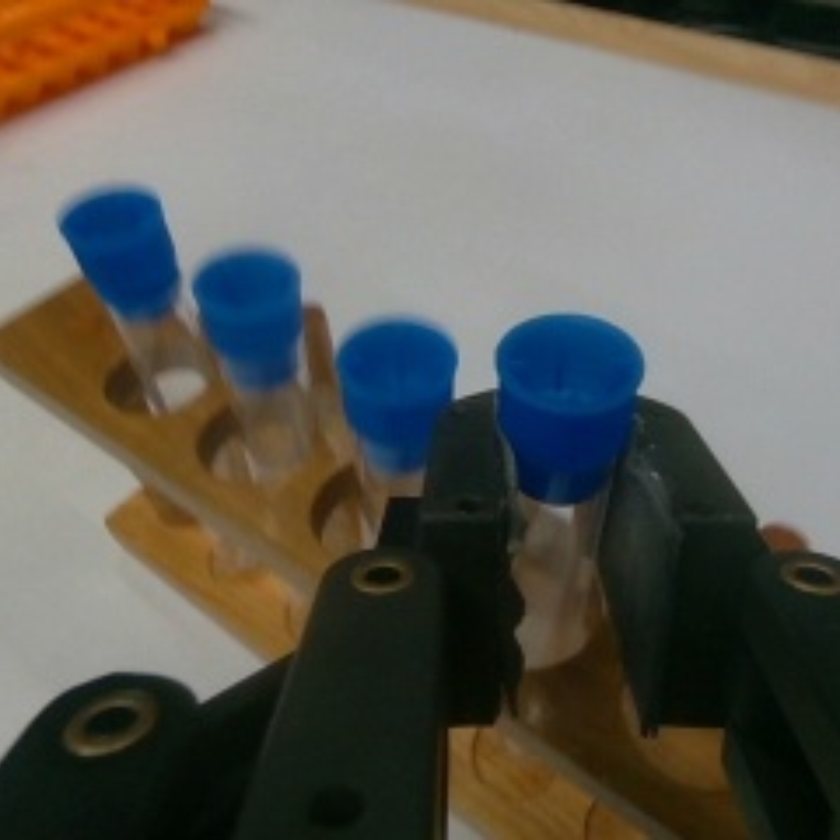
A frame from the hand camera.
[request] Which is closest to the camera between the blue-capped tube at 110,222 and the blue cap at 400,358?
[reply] Looks like the blue cap.
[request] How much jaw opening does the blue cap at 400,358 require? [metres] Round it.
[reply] I'd put it at 0.01 m.
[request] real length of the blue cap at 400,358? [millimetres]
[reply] close to 18 mm
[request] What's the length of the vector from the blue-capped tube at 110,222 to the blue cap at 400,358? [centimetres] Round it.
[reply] It comes to 7 cm.
